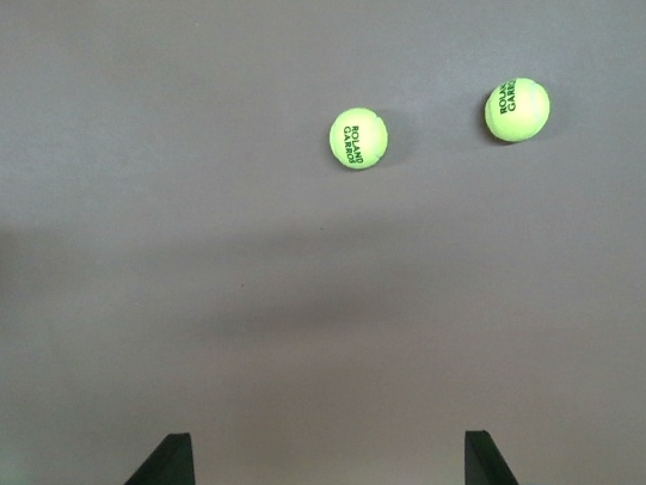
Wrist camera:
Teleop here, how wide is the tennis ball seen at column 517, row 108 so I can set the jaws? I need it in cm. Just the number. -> 6.6
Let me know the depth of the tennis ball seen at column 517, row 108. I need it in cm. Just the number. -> 48.9
